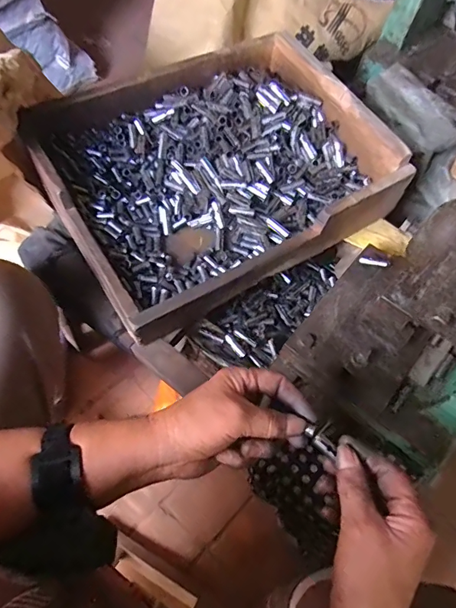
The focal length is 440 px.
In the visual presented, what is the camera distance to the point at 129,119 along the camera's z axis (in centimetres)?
66.3

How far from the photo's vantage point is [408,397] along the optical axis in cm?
51.2

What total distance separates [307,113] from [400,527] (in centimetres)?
57.6

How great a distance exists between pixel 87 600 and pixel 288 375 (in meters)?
0.328

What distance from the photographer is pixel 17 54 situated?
1.843 feet

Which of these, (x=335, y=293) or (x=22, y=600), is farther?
(x=335, y=293)

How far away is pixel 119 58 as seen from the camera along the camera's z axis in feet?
4.162

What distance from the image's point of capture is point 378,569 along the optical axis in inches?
11.53

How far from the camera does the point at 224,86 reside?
666 mm

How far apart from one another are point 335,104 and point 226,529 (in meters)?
0.737

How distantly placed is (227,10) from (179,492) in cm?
92.9

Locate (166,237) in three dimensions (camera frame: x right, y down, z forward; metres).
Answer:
(-0.088, -0.095, 0.630)

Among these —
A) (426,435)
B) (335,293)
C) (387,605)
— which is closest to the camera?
(387,605)

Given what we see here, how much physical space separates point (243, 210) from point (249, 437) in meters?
0.370

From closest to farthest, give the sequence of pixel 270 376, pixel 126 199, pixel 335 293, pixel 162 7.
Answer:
1. pixel 270 376
2. pixel 335 293
3. pixel 126 199
4. pixel 162 7

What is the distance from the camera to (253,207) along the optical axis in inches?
25.15

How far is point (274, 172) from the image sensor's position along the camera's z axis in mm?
649

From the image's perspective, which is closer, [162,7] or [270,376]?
[270,376]

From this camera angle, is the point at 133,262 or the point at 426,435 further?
the point at 133,262

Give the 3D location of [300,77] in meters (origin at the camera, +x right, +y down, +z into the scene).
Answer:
(0.113, -0.354, 0.686)

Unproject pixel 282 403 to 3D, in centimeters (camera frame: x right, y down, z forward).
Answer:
(4.8, 8.8, 38.7)

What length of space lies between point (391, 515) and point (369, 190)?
409mm

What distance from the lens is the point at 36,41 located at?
1100 millimetres
